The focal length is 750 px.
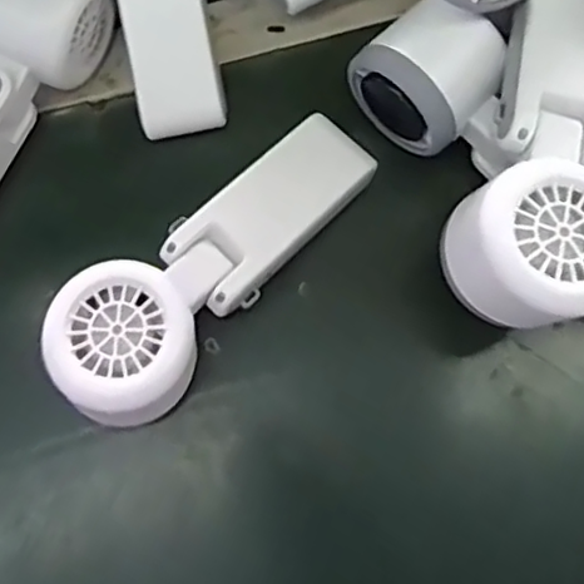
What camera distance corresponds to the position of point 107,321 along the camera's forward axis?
289 millimetres

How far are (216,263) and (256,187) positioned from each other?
3.9cm

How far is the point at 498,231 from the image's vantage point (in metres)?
0.274

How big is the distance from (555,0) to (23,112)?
0.248 meters

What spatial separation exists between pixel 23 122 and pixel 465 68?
0.685 feet

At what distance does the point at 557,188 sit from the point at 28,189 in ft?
0.784

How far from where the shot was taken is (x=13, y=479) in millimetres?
379

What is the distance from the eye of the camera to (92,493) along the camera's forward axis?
40.3cm

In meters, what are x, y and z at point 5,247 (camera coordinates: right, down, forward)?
(-0.139, -0.023, 0.356)

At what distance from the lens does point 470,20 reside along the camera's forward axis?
316mm

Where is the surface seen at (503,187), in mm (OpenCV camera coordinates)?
(77, -40, 276)

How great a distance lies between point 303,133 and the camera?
0.340m

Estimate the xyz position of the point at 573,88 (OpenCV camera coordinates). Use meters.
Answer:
(0.114, -0.084, 0.300)

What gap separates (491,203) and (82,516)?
0.263 m

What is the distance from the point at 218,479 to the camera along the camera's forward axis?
0.438 metres

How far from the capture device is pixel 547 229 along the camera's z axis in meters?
0.273

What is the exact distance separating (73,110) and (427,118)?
17.5 centimetres

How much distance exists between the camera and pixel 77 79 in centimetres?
34.9
